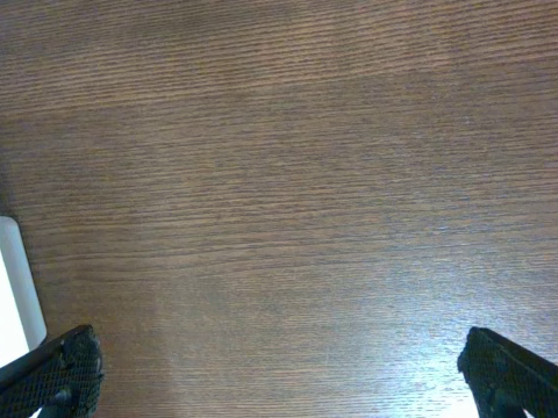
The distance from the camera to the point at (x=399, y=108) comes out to 0.205 metres.
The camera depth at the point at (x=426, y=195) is 0.211 metres.
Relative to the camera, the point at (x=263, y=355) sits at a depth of 0.232 metres.
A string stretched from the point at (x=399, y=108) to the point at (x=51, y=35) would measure 0.202 metres.
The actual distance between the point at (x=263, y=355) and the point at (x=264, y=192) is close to 0.101 metres.
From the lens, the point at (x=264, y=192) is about 0.218 metres away.
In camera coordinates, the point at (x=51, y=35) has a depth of 0.215 metres.
